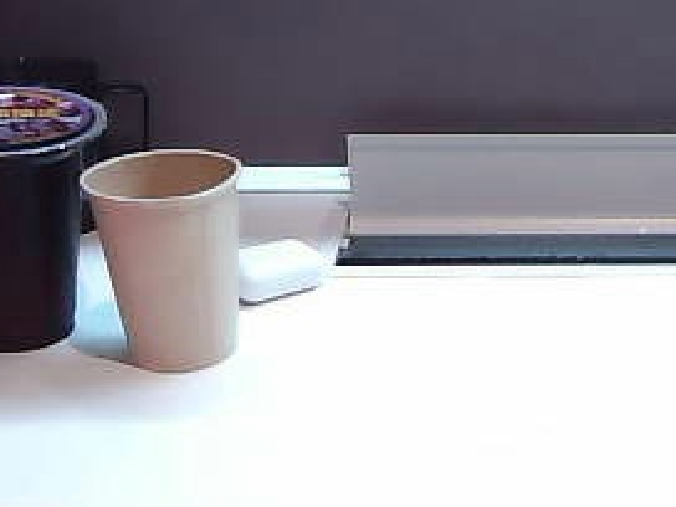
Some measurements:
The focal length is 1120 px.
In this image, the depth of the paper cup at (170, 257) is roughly 21.0 in.
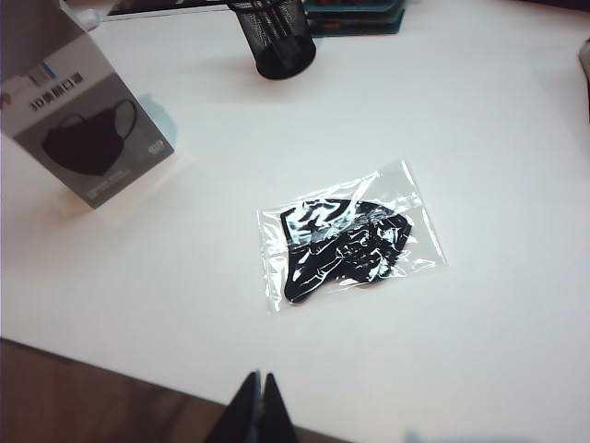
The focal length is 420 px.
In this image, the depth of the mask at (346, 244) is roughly 15.4 in.
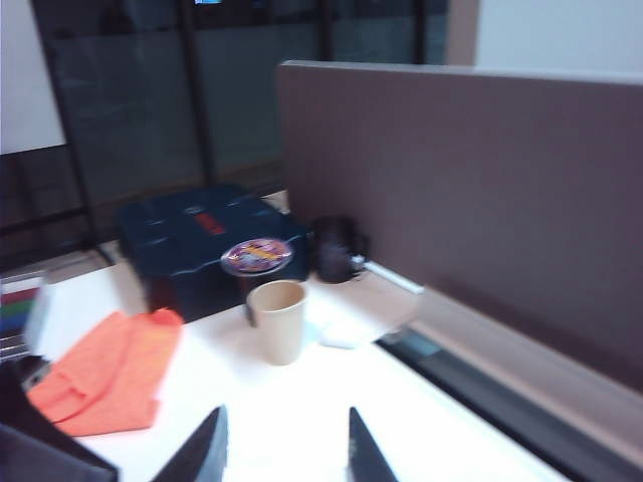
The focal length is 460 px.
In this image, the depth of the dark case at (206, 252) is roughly 28.4 in.
